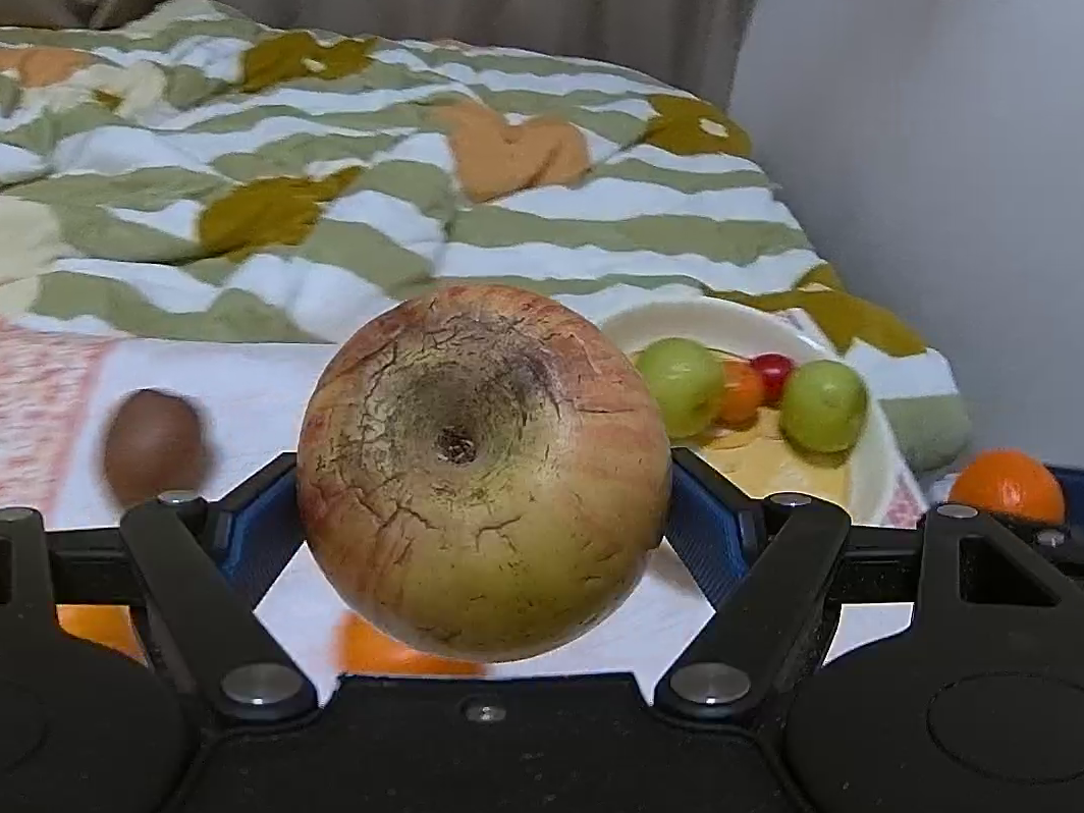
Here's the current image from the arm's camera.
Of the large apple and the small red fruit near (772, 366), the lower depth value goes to the large apple.
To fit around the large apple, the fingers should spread 6 cm.
